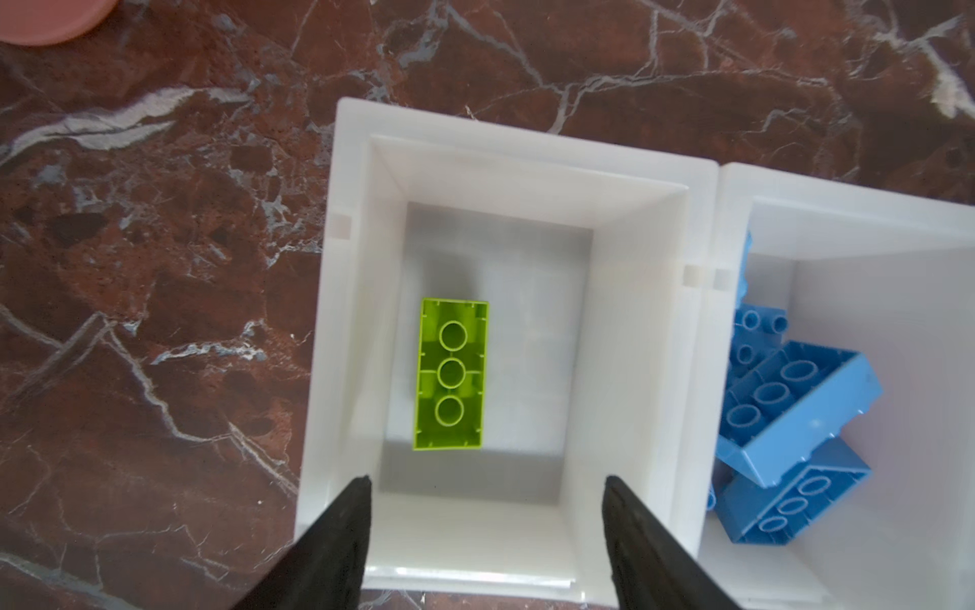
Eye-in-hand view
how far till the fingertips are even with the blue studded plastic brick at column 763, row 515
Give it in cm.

around 4.5 centimeters

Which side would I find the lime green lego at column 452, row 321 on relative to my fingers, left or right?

left

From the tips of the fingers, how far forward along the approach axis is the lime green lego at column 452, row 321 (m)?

around 0.075 meters

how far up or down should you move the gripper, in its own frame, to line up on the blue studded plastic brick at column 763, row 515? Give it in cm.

down by 7.7 centimeters

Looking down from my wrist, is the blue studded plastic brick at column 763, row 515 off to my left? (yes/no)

no

